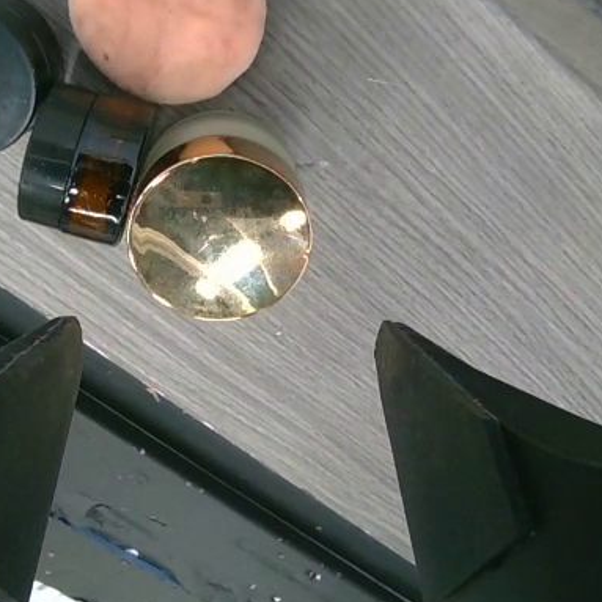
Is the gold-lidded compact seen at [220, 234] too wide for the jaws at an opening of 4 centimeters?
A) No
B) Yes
B
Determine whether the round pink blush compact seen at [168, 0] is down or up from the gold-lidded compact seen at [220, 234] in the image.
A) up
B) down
A
